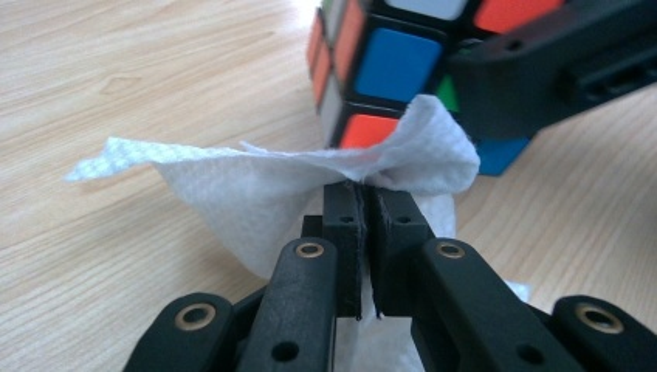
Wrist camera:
### Quick one: depth of pixel 185,56? Report lengths in cm.
about 20.3 cm

### How far is pixel 601,281 from where the picture was taken? Report lengths in cm.
about 15.4 cm

### is the crumpled white paper wipe @ 256,182 behind pixel 648,143 depth-wise
Write 1 for yes and 0 for no.
0

### Given pixel 591,202 and pixel 214,182, return the one closer to the camera.
pixel 214,182

### Looking at this photo, what's the depth of pixel 591,50? Report lengths in cm.
about 6.1 cm

### Could you work out the distance between pixel 591,50 and the crumpled white paper wipe @ 256,182? Report lengths in cm.
about 8.2 cm

